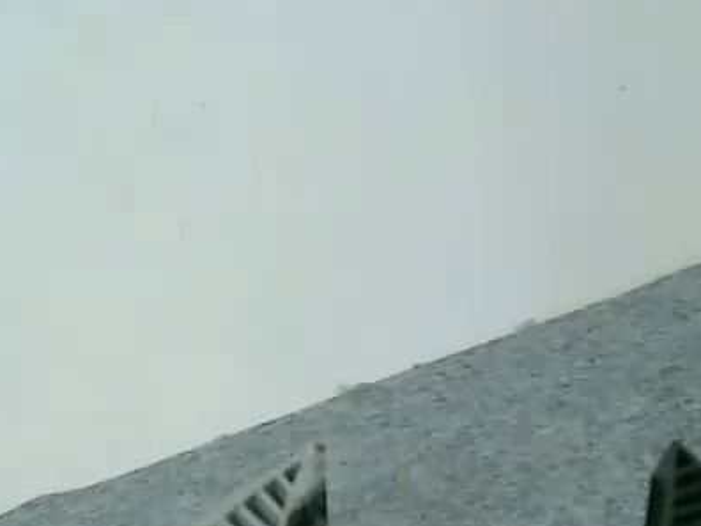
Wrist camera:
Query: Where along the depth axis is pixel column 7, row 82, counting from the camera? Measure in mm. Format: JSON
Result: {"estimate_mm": 384}
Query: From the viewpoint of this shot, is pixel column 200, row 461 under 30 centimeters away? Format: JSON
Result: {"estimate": false}
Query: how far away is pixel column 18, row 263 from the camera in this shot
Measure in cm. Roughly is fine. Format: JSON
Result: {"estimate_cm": 41}
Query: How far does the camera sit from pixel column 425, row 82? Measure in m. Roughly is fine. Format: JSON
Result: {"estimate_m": 0.43}
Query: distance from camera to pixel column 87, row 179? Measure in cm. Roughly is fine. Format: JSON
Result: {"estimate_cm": 40}
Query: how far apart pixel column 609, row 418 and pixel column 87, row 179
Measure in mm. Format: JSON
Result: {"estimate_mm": 280}
